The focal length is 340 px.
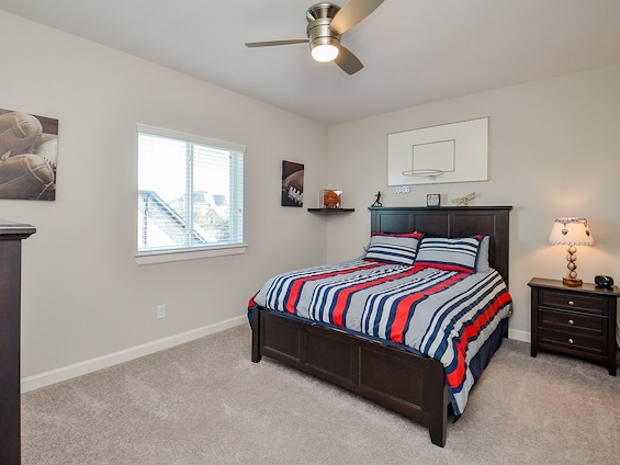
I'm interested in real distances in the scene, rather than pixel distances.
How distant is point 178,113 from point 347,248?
280 cm

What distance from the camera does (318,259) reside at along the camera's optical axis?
195 inches

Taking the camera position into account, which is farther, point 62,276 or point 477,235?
point 477,235

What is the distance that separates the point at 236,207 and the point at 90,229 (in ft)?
4.93

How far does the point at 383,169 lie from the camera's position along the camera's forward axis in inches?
177

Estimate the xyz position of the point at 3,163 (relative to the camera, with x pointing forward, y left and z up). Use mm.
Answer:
(2179, 2025, 453)

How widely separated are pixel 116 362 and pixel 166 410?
950mm

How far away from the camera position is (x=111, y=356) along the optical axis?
9.07 ft

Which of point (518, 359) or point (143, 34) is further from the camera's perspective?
point (518, 359)

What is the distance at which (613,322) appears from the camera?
282 cm

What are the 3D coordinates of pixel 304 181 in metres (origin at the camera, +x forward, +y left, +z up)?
(4.64, 0.08, 0.69)

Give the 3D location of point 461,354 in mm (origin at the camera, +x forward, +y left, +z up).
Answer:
(1998, -856, -695)

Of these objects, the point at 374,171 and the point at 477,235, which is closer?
the point at 477,235

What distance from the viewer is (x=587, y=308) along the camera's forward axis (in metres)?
2.92

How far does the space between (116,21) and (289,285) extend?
7.39 feet

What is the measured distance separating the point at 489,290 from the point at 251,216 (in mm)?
2485

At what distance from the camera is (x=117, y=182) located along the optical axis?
2.77m

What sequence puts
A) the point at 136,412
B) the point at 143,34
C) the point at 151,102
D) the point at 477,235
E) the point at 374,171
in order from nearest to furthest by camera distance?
the point at 136,412
the point at 143,34
the point at 151,102
the point at 477,235
the point at 374,171

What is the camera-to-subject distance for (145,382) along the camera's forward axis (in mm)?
2501

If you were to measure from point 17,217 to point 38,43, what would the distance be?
124 cm

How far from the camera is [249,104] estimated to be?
3839 mm

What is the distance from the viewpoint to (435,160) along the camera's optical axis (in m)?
4.07

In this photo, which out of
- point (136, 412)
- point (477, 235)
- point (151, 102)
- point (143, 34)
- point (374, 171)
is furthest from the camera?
point (374, 171)
